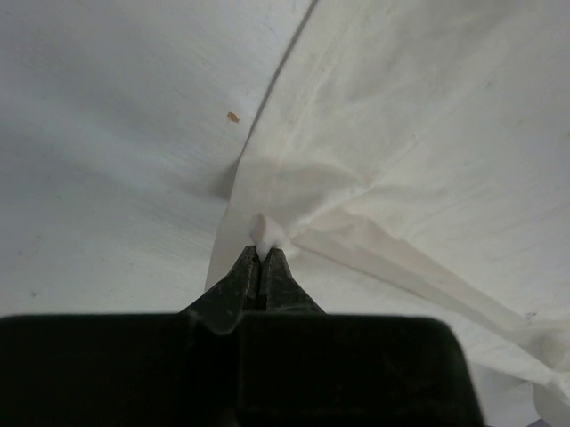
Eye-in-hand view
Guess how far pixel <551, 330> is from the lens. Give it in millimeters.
Depth: 418 millimeters.
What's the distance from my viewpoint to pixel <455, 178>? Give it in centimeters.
Around 23.5 centimeters.
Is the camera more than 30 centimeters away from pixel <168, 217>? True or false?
False
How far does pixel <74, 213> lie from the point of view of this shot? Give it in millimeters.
That's 189 millimeters.
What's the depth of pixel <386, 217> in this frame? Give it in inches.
9.5 inches or so.
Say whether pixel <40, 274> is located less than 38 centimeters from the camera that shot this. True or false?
True
